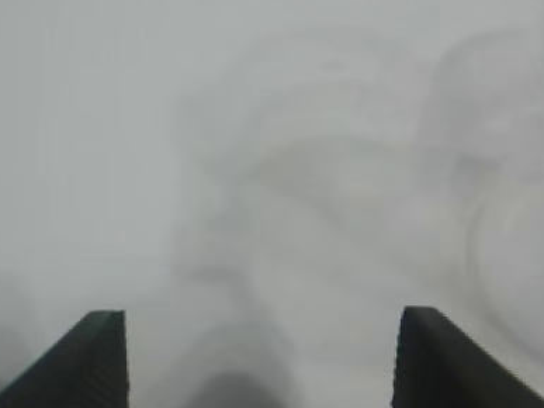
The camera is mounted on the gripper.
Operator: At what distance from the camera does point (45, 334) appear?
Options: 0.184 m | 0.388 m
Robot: 0.184 m
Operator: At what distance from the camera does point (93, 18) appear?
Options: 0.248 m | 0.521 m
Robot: 0.248 m
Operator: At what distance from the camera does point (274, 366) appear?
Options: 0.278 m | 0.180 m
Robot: 0.180 m
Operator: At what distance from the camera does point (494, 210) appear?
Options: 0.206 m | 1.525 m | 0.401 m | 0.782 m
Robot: 0.206 m
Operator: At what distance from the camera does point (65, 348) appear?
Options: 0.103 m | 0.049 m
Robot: 0.103 m
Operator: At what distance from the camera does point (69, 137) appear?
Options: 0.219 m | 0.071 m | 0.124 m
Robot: 0.219 m
